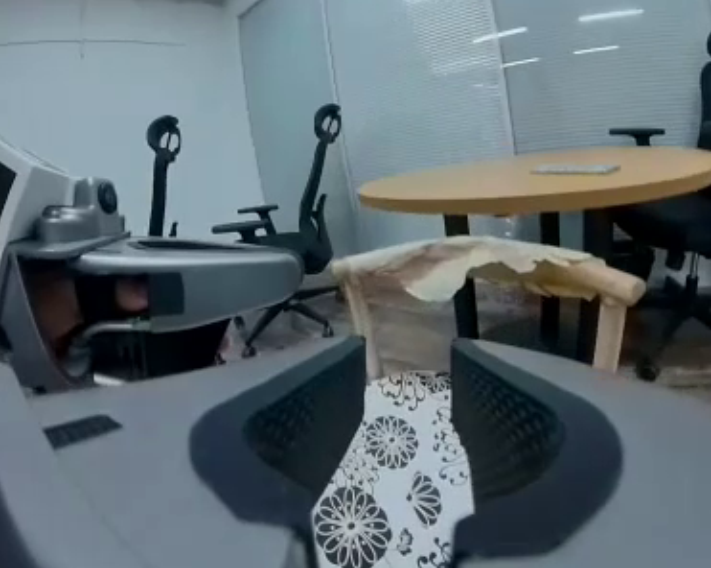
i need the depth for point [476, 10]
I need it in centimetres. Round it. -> Somewhere near 91 centimetres.
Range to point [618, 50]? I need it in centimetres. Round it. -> About 63 centimetres from the camera.
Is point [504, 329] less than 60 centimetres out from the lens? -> No.
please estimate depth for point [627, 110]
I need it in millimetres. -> Close to 743 millimetres.
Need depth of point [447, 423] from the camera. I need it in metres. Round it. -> 0.39 metres or so.
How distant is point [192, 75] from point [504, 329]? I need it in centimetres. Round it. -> It's about 297 centimetres.
